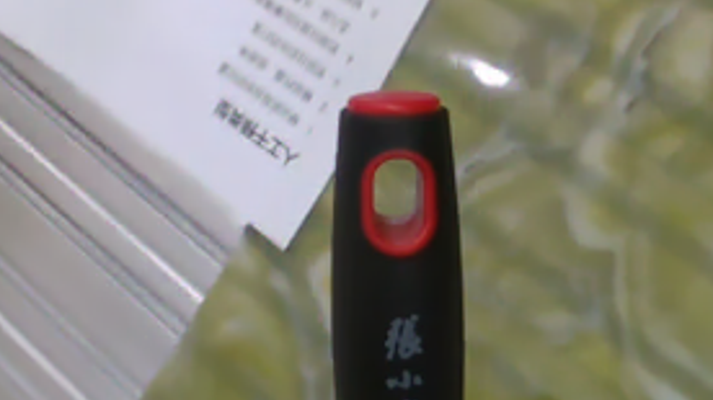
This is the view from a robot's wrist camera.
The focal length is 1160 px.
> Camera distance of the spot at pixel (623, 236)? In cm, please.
42.8
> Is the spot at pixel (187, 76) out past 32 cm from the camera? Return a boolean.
True
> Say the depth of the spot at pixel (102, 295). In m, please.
0.556
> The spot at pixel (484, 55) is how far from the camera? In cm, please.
46.4
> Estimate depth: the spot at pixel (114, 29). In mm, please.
562
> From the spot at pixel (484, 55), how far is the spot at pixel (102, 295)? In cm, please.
21.9
